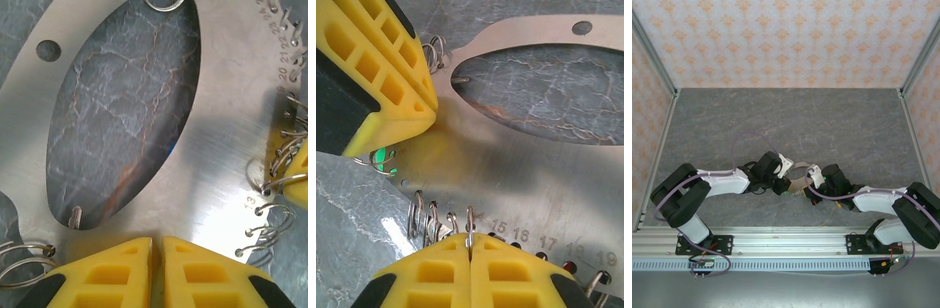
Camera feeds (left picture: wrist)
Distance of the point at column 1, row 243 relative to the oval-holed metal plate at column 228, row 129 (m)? 0.104
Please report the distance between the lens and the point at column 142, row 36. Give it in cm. 12.1
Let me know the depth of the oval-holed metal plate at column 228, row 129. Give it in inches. 4.6
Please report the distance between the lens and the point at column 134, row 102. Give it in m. 0.115
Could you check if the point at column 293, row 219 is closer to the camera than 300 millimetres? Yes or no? yes
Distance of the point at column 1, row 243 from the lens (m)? 0.092
